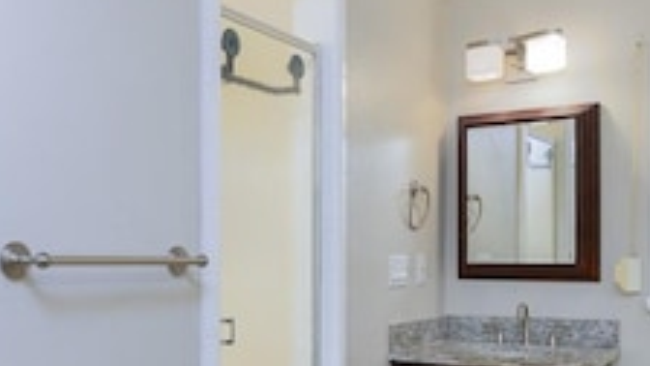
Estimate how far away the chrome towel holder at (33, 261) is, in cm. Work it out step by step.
Opposite edges: (0, 261), (208, 261)
True size ≈ 39.6 cm
Size in the image = 208 - 0 = 208 px
Focal length ≈ 780 px
Distance from the camera = focal length · true size / size in the image = 780 · 39.6 / 208 = 148.5 cm
